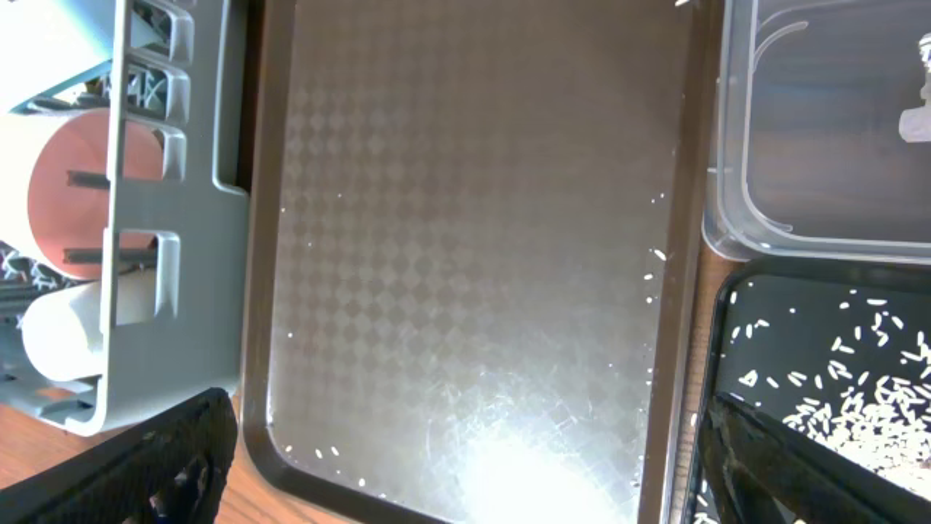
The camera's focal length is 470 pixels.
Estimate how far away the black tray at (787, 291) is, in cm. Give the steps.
Actual size ~ 6.6 cm
Edge pixels: (815, 261), (815, 399)
Size in the image = 399 - 261 = 138 px
Depth = focal length * actual size / size in the image = 470 * 6.6 / 138 = 22.5 cm
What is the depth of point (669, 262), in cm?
24.9
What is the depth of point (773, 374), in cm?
23.0
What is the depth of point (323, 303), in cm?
34.3
